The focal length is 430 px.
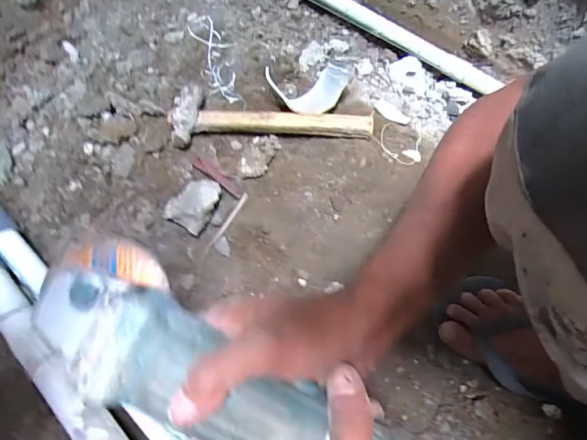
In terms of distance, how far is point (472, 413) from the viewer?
0.476 meters

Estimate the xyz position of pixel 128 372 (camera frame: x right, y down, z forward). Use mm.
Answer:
(-95, 88, 247)

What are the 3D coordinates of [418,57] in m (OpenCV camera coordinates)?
(0.207, -0.270, 0.713)

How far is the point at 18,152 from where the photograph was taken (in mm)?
686

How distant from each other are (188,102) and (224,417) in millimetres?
544

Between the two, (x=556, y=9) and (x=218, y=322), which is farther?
(x=556, y=9)

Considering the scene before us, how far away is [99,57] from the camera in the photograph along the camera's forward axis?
2.513 feet

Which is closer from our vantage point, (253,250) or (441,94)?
(253,250)

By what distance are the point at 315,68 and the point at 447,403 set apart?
22.88 inches

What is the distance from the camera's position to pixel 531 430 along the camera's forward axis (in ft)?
1.516

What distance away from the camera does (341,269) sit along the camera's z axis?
58.2 centimetres

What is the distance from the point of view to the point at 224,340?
0.271 meters

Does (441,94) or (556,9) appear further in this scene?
(441,94)

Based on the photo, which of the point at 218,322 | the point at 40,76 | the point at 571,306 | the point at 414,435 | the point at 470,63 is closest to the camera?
the point at 571,306

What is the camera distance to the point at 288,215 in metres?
0.622

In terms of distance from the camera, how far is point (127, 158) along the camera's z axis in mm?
661

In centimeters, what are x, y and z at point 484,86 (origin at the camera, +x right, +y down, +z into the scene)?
(30.8, -21.5, 69.3)

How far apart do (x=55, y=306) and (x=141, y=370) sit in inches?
2.86

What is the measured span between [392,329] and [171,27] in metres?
0.750

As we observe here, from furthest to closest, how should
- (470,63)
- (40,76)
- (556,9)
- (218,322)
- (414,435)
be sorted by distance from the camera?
(40,76), (470,63), (556,9), (414,435), (218,322)

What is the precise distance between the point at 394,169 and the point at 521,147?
46.6 cm

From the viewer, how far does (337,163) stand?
0.658m

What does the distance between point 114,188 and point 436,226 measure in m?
0.512
